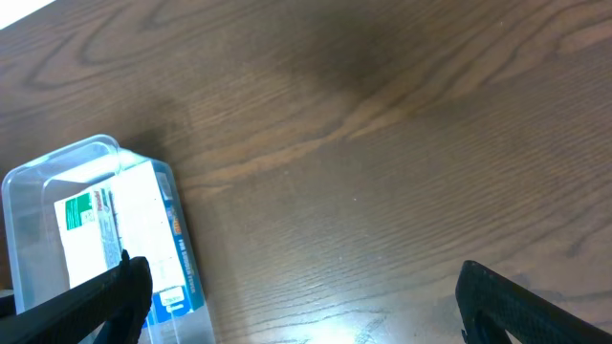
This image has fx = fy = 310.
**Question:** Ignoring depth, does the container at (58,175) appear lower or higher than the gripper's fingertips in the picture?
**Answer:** Higher.

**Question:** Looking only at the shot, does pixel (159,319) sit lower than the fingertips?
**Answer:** Yes.

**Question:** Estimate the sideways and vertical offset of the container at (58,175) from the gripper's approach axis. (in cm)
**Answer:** 25.6 centimetres to the left / 6.6 centimetres down.

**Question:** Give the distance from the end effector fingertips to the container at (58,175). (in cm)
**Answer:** Approximately 34.0 centimetres.

